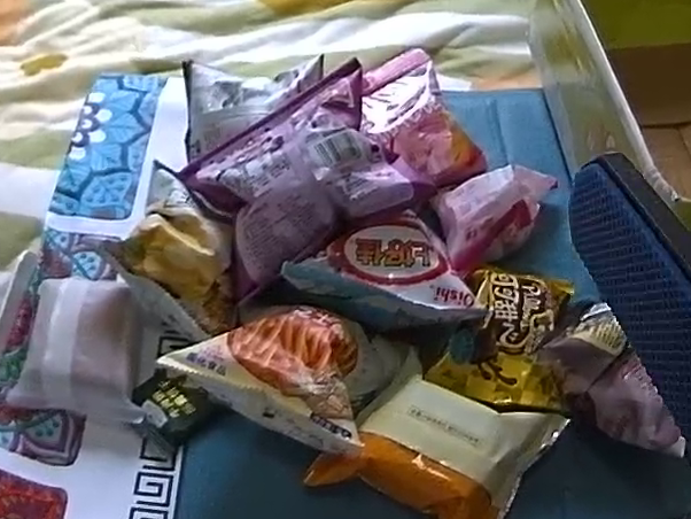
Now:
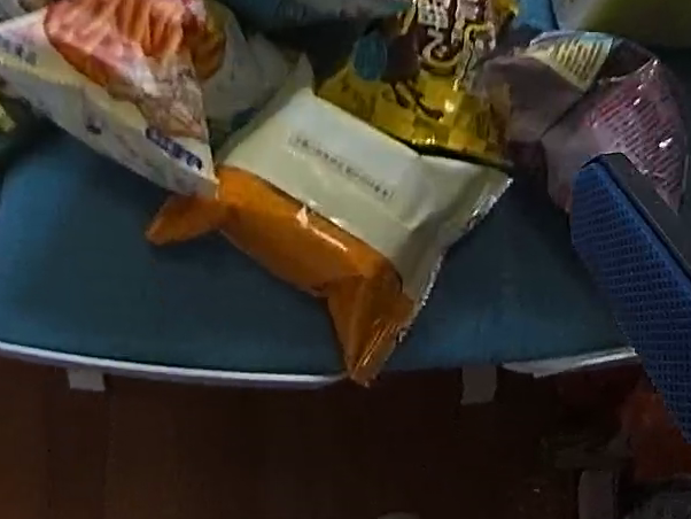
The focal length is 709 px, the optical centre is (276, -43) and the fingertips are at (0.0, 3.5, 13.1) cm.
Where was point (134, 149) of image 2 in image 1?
[301, 427]
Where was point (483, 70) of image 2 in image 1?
[544, 350]
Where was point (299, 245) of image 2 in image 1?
[417, 480]
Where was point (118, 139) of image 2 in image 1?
[288, 421]
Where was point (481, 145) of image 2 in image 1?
[545, 399]
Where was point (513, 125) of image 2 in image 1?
[568, 383]
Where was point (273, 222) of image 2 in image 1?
[398, 466]
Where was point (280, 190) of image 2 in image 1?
[402, 444]
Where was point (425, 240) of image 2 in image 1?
[506, 469]
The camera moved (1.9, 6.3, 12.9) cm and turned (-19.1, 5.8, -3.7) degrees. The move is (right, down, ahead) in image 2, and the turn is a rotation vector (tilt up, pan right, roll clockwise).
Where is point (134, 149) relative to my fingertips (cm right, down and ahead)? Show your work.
Match in image 1: (301, 427)
Lens distortion: too large to triangulate
Depth ~ 26.3 cm
Right of the camera ~ -5.5 cm
Down from the camera ~ 7.4 cm
From the fingertips = (right, down, depth) - fingertips = (-5.5, 7.4, 26.3) - (0.0, 3.5, 13.1) = (-5.5, 3.9, 13.2) cm
Between the fingers? no
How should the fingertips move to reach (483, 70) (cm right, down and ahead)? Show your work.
Match in image 1: (544, 350)
Lens distortion: too large to triangulate
Depth ~ 31.7 cm
Right of the camera ~ 9.7 cm
Down from the camera ~ 5.3 cm
From the fingertips = (right, down, depth) - fingertips = (9.7, 5.3, 31.7) - (0.0, 3.5, 13.1) = (9.7, 1.8, 18.6) cm
Between the fingers? no
